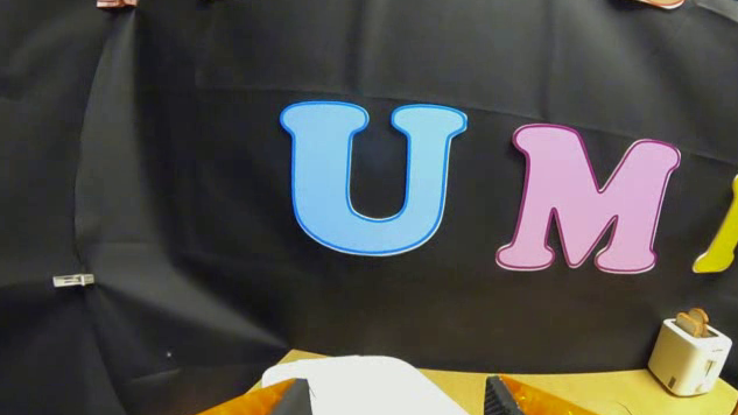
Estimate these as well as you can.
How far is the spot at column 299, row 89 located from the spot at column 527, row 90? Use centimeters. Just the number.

41.0

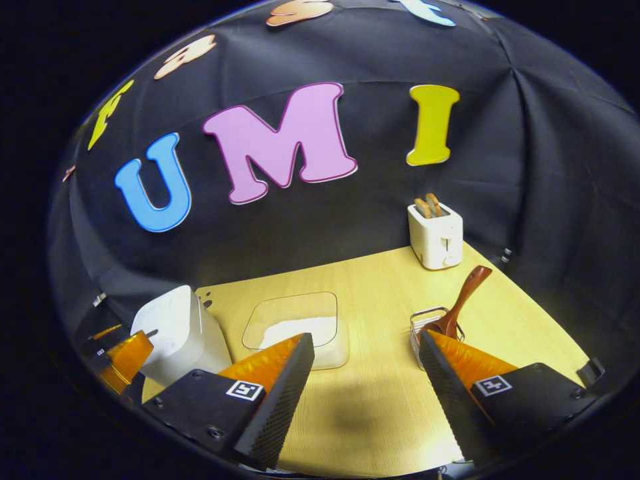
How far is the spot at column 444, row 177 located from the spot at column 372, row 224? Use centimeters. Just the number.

30.3

